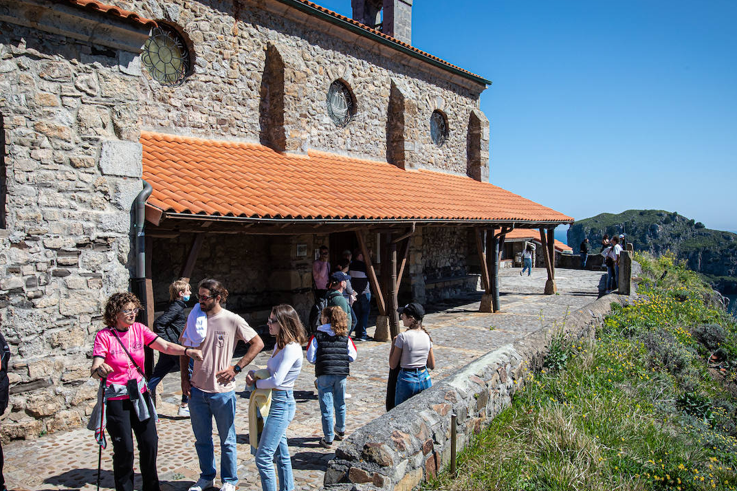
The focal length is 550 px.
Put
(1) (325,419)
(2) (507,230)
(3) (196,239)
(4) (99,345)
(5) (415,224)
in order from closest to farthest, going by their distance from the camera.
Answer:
(4) (99,345) < (1) (325,419) < (3) (196,239) < (5) (415,224) < (2) (507,230)

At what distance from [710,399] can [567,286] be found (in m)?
10.7

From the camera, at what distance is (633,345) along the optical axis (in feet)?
30.1

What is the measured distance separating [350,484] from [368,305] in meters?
6.92

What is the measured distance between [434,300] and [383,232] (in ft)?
20.1

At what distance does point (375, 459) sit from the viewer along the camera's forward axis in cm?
349

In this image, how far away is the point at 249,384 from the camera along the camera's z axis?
3805mm

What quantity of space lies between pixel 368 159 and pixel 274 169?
414 cm

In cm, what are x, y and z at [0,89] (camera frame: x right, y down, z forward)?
(-334, -141, 488)

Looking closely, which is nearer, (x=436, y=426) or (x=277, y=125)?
(x=436, y=426)

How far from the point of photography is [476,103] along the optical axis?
1700cm

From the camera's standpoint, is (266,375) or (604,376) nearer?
(266,375)

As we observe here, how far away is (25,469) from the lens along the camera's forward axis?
440cm

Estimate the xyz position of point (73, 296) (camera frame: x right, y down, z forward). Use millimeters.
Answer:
(-2927, 508, 5340)

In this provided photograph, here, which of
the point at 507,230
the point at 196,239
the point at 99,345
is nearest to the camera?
the point at 99,345

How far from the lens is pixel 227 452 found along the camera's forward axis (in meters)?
3.93

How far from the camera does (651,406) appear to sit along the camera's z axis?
7.08 metres

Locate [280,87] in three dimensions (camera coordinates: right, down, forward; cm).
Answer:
(-164, -292, 1016)

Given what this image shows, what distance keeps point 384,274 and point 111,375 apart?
6717mm

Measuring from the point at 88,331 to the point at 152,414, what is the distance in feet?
6.89

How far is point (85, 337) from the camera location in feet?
17.8

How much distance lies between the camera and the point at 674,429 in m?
6.54

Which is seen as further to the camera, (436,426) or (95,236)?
(95,236)
